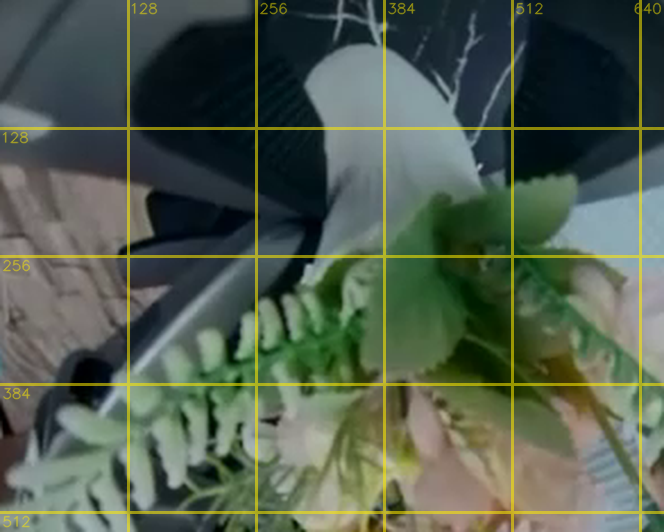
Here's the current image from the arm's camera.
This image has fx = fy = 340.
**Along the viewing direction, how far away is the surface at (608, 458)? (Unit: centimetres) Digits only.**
35.5

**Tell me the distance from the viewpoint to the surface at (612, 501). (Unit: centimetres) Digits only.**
32.1

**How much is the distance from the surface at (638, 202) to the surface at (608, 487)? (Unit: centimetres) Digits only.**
47.4

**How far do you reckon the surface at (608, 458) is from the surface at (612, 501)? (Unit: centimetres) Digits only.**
7.6

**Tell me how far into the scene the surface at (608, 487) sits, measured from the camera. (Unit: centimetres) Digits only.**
33.9

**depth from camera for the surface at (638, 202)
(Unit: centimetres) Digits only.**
41.3

